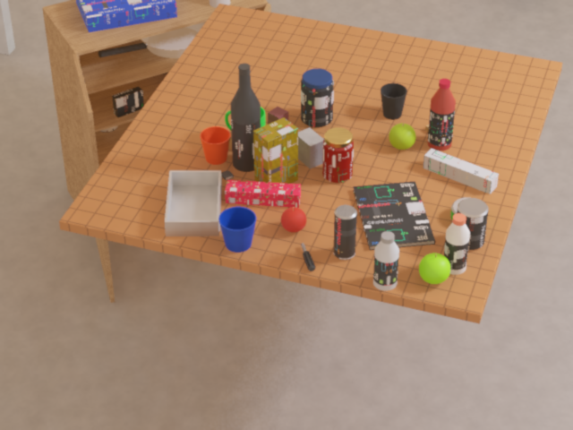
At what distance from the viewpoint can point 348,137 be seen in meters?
3.347

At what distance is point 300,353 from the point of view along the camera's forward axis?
413.6 centimetres

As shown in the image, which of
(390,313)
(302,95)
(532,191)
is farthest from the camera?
(532,191)

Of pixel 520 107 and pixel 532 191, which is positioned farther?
pixel 532 191

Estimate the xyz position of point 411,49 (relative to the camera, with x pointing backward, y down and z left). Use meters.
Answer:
(-3.901, -0.487, -0.368)

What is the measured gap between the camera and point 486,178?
335.2cm

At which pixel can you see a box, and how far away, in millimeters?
(460, 171), 3387 millimeters

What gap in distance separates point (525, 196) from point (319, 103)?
4.722 ft

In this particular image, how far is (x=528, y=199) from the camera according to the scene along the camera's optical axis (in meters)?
4.724

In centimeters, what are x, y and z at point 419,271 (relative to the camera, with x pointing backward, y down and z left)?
(-310.0, 13.3, -31.1)

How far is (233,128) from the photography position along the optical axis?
3381mm

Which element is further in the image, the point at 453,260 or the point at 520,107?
the point at 520,107

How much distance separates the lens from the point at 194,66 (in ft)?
12.582

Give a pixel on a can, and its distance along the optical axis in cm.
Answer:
[345, 232], 311.9 cm

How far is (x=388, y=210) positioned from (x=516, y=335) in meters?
1.082

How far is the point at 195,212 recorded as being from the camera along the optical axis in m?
3.315

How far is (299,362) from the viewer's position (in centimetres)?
410.6

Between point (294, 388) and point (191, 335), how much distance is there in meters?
0.398

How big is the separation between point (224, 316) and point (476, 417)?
2.882ft
